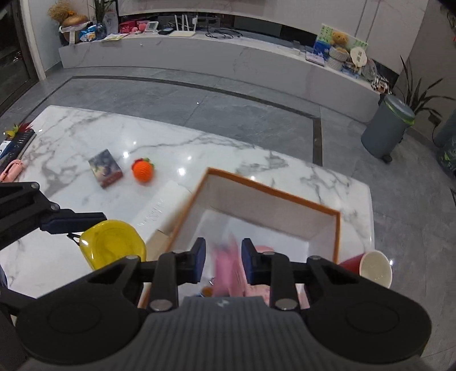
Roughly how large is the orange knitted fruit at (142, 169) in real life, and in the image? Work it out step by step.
True size ≈ 4.8 cm
Edge pixels: (141, 158), (144, 182)
Size in the image = √((144 − 141)² + (182 − 158)²) = 24 px
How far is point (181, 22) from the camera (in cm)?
129.3
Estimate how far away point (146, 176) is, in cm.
40.4
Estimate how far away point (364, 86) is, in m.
1.119
